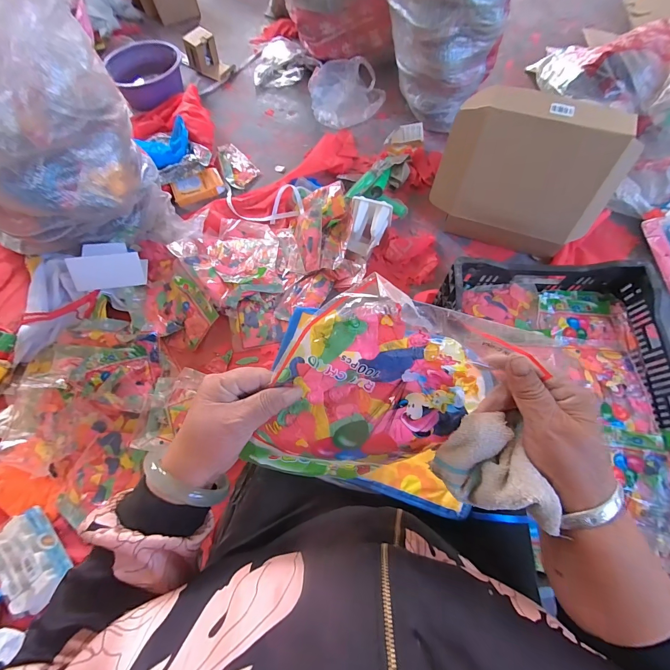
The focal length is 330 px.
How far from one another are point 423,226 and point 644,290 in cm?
57.0

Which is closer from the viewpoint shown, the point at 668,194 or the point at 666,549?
the point at 666,549

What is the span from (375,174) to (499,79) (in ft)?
2.563

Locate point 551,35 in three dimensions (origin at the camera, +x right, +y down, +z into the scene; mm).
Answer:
(998, -1379, 1519)

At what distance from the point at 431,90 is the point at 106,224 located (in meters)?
1.096

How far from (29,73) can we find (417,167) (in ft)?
3.252

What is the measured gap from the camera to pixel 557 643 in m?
0.209

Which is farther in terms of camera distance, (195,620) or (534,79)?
(534,79)

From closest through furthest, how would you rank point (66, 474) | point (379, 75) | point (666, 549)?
1. point (666, 549)
2. point (66, 474)
3. point (379, 75)

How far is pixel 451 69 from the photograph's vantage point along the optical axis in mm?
1048

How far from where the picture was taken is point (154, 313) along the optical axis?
0.908 meters

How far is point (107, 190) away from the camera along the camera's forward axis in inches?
31.66

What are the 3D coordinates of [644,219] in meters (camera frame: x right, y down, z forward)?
(0.937, -0.350, 1.000)

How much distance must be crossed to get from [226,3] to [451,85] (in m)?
1.429

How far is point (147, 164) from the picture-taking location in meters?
0.944

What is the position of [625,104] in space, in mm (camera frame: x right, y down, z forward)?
(963, -763, 1092)

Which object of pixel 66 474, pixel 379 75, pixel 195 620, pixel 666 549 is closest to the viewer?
pixel 195 620

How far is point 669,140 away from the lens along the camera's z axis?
1.093m

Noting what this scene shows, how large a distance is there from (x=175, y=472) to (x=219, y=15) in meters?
2.244

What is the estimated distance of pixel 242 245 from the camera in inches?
39.50

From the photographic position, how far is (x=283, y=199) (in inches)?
40.94

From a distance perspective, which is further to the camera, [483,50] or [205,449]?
[483,50]

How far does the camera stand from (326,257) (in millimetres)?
921
